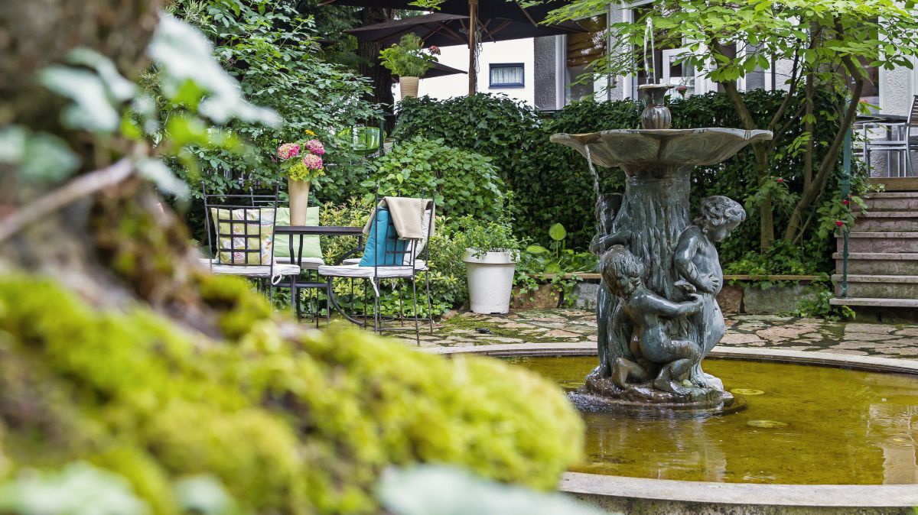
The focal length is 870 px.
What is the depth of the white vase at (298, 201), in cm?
698.8
